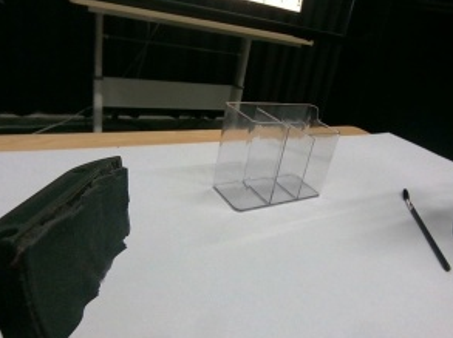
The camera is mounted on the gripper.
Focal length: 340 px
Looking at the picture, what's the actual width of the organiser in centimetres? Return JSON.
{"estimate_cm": 13.5}
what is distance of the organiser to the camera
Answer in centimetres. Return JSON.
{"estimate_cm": 34.3}
